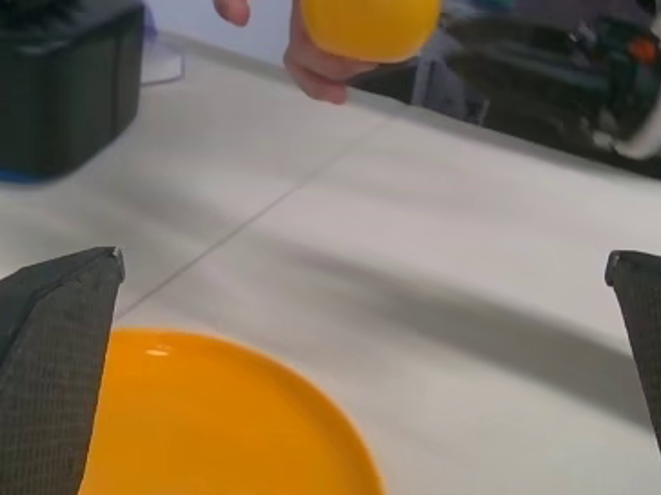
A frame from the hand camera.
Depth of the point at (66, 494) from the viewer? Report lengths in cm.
Roughly 7.9 cm.
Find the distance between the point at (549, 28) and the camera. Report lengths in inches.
Roughly 14.8 in.
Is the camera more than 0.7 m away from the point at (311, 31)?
No.
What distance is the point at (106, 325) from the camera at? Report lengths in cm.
Roughly 9.2 cm.
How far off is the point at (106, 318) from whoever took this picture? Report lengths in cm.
Roughly 9.2 cm.
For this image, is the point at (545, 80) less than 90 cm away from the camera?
Yes.
